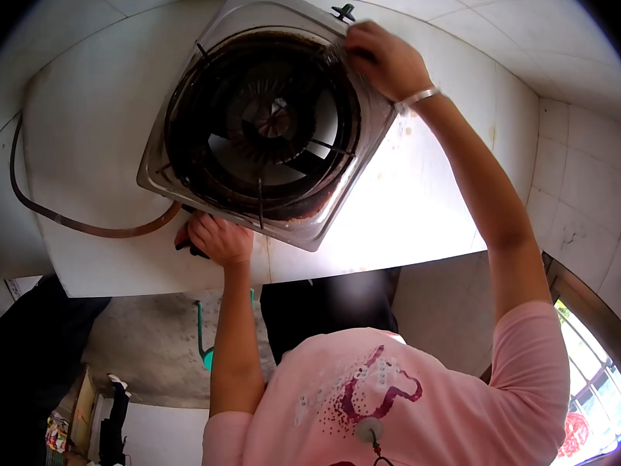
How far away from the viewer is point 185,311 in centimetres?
140.4

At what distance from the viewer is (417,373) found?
20.7cm

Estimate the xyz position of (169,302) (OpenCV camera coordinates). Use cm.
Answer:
(-92.9, 44.8, 133.3)

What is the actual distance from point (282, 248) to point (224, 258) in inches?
4.57

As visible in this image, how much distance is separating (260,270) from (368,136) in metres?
0.331

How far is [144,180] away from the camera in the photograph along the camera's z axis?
25.4 centimetres

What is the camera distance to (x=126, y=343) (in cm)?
142.6

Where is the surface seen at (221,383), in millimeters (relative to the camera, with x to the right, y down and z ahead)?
(-115, 192, 248)

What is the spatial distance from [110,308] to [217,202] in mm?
1833

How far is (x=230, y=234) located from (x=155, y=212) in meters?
0.146

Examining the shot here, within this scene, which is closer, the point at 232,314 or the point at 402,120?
the point at 232,314

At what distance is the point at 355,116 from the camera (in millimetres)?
291

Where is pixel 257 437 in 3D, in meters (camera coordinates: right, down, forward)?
(-0.054, 0.207, 0.174)

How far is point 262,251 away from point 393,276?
1.305 meters

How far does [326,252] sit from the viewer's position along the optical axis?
0.504m

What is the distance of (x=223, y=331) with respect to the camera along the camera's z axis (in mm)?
319

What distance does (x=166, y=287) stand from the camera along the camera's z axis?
0.448 meters

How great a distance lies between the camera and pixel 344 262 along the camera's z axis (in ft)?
1.743

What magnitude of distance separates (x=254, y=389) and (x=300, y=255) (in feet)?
0.941
